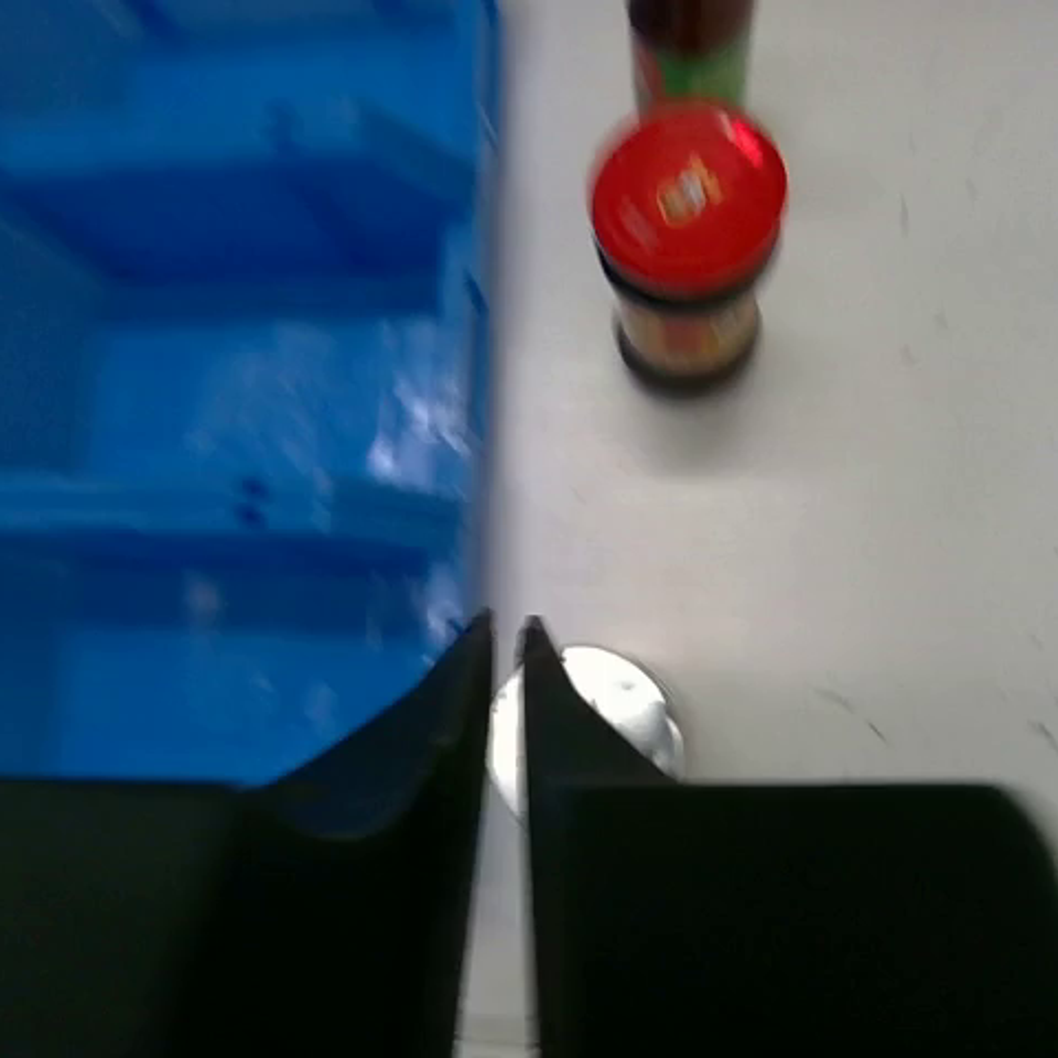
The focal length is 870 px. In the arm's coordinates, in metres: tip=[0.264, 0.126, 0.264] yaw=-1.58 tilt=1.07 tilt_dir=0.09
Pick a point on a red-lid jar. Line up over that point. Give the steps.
Red-lid jar: pixel (691, 177)
Where the gripper would land: (585, 661)
Error right in the image: about 0.034 m
Error up in the image: about 0.159 m
Image right, in the arm's axes = (cos(yaw), sin(yaw)) = (cos(-1.58), sin(-1.58)) = (-0.009, -1.000)
Image up, in the arm's axes = (-sin(yaw), cos(yaw)) = (1.000, -0.009)
Move = error right * image right + error up * image up = 0.034 * (-0.009, -1.000) + 0.159 * (1.000, -0.009) = (0.159, -0.035) m
Target = tip + move = (0.264, 0.126) + (0.159, -0.035) = (0.423, 0.091) m
Length of the move = sqrt(0.159^2 + (-0.035)^2) = 0.163 m
Lined up before the move (within 0.02 m)? 0.163 >= 0.02, so no
